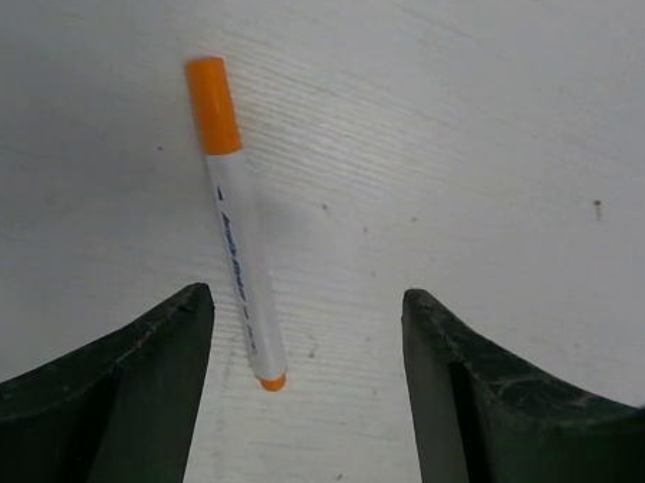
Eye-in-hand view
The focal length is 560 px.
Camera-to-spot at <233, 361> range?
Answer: About 21.7 cm.
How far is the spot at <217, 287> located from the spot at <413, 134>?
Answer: About 9.3 cm.
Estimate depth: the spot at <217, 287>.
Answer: About 20.7 cm.
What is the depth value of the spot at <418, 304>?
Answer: About 12.9 cm.
